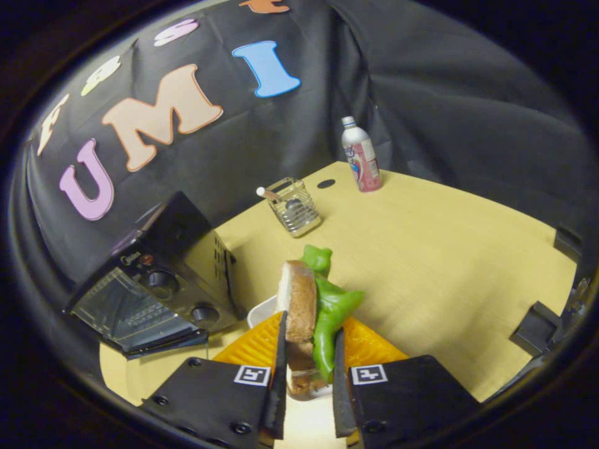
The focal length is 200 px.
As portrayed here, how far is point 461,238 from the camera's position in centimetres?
23.3

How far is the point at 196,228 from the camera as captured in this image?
308 mm

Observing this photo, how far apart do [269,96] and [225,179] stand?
14.29 inches

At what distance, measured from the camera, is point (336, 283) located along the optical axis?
25.9 cm

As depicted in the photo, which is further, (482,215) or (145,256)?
(482,215)

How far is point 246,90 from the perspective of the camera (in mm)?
522

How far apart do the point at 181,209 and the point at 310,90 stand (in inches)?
25.35

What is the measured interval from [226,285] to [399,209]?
0.337 m

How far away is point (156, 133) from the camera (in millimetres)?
470

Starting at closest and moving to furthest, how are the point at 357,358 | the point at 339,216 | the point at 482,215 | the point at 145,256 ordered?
1. the point at 357,358
2. the point at 145,256
3. the point at 482,215
4. the point at 339,216

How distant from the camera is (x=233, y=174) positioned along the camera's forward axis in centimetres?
64.2

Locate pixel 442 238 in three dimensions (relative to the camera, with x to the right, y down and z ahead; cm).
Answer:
(21.1, 2.2, 24.9)

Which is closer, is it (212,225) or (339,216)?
(339,216)

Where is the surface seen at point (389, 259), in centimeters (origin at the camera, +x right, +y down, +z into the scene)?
(12.4, 5.5, 25.9)

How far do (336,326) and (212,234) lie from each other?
0.342m

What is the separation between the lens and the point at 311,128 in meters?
0.656

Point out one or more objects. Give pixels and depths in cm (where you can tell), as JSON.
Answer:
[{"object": "clear wire-lined holder", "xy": [294, 206]}, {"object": "pink bottle", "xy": [361, 156], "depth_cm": 38.7}, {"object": "sandwich", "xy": [310, 312], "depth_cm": 10.2}, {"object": "orange plate", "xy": [370, 345], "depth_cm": 8.3}, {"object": "tan table", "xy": [439, 262], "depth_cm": 21.9}]

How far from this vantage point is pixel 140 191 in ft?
1.727
